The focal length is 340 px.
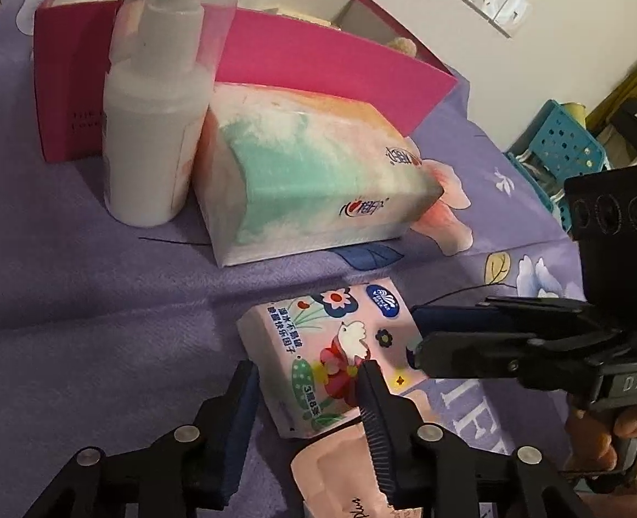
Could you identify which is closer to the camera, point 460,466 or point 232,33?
point 460,466

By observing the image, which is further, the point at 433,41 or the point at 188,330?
the point at 433,41

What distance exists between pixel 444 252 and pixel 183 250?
179 millimetres

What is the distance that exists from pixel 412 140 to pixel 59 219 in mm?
319

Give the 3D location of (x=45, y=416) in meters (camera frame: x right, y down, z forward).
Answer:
(-0.098, 0.054, 0.082)

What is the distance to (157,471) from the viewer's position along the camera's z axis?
0.185 ft

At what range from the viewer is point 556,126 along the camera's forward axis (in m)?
0.687

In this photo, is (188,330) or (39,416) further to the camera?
(188,330)

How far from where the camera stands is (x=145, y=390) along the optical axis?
10.7cm

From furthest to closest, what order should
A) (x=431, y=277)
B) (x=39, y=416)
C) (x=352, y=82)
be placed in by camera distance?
1. (x=431, y=277)
2. (x=352, y=82)
3. (x=39, y=416)

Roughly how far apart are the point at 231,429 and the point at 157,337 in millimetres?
62

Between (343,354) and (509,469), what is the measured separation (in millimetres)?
72

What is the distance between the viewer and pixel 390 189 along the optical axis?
0.158m

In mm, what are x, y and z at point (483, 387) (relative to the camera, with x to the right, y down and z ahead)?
(105, 79, 184)

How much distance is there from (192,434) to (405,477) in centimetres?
5.2

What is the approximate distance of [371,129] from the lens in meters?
0.177

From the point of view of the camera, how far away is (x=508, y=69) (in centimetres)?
54.7

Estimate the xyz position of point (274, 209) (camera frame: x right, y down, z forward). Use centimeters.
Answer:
(-1.6, -1.9, 12.6)

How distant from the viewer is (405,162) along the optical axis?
0.569 feet

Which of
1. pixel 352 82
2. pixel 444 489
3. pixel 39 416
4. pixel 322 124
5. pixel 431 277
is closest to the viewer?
pixel 444 489

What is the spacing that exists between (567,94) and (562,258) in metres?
0.672

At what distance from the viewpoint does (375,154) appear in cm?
16.2

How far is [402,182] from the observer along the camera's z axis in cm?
16.3
